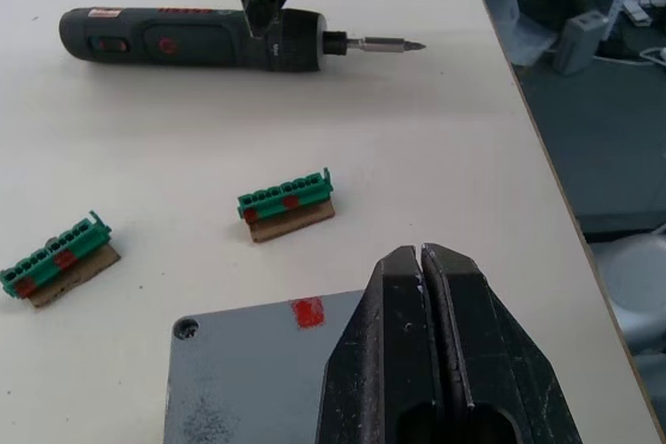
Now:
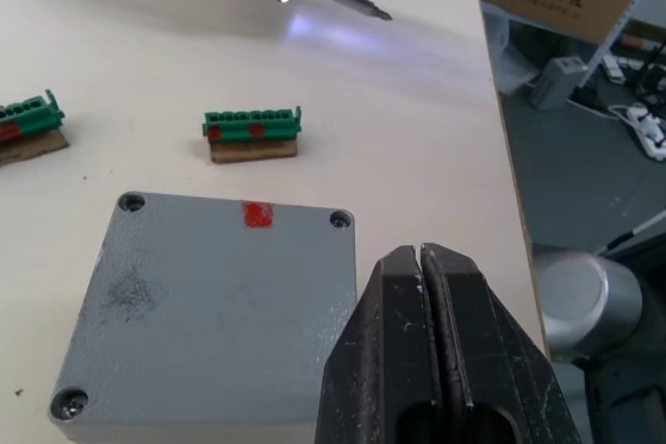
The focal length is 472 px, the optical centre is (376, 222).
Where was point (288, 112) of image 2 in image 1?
[317, 176]
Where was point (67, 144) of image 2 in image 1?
[119, 257]
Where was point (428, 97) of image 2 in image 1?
[453, 119]
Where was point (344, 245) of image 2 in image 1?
hidden
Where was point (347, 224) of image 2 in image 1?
hidden
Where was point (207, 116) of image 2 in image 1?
[241, 199]
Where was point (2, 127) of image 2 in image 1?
[60, 257]
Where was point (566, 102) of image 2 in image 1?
[593, 60]
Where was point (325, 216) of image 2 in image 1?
hidden
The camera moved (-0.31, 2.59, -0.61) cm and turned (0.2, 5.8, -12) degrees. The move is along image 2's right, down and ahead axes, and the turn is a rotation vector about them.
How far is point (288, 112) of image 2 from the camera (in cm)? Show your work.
Match in image 1: (317, 176)
Lens distortion: small
With the camera's turn undone = (317, 176) rotated by (-0.2, -5.8, 12) degrees = (279, 160)
Shift in y = 160 − 112 = 48 px
Pixels from centre = 160 − 222 = -62 px
Depth = (focal length × move down − pixels from centre × move ahead) / shift = (472 × 2.59 − (-62) × (-0.61)) / 48 = (1222.48 − 37.82) / 48 = 1184.66 / 48 = 24.7 cm
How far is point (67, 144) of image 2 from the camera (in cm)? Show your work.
Match in image 1: (119, 257)
Lens distortion: small
With the camera's turn undone = (119, 257) rotated by (-0.2, -5.8, 12) degrees = (51, 198)
Shift in y = 198 − 144 = 54 px
Pixels from centre = 198 − 222 = -24 px
Depth = (focal length × move down − pixels from centre × move ahead) / shift = (472 × 2.59 − (-24) × (-0.61)) / 54 = (1222.48 − 14.64) / 54 = 1207.84 / 54 = 22.4 cm
